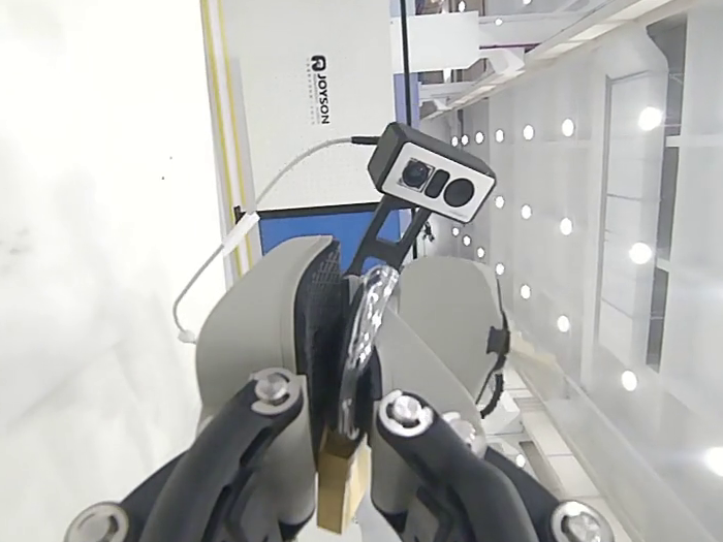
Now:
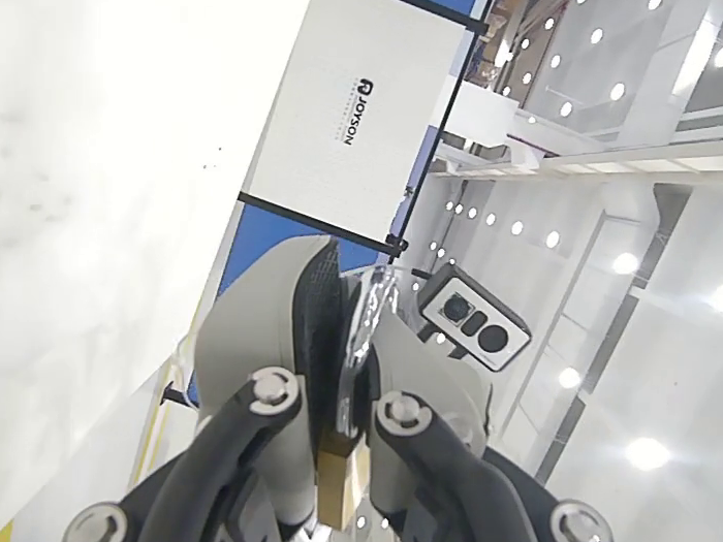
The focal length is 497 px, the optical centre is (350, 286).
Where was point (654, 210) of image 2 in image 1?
[657, 53]
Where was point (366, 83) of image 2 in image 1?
[317, 59]
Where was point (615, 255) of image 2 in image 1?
[636, 115]
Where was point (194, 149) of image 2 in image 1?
[140, 161]
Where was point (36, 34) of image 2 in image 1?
out of view
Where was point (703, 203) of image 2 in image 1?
[703, 24]
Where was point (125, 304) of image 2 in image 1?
[141, 320]
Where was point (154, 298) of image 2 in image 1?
[172, 311]
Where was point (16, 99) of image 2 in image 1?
out of view
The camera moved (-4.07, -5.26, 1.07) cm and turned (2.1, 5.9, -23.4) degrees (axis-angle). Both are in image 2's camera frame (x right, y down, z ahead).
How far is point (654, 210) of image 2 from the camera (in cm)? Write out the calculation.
In image 1: (657, 53)
Lens distortion: too large to triangulate
Depth by eye: about 683.6 cm
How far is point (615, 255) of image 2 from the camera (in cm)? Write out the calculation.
In image 1: (636, 115)
Lens distortion: small
Corrected for the turn = (636, 115) rotated by (-2.1, -5.9, 23.4) degrees = (608, 253)
Shift in x = 608 - 615 = -7 px, too small to triangulate
Depth by eye: about 722.8 cm
